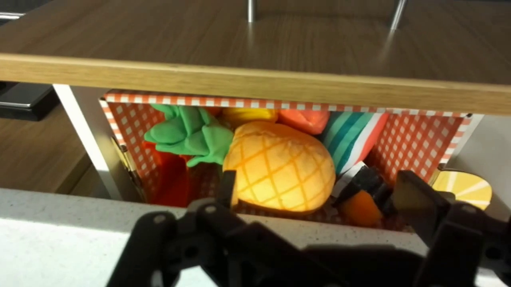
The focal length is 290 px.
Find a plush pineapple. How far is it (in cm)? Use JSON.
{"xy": [281, 162], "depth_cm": 22.5}
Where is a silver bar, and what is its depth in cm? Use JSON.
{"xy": [396, 22], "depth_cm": 20.3}
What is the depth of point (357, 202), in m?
0.281
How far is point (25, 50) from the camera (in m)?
0.178
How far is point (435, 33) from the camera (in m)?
0.202
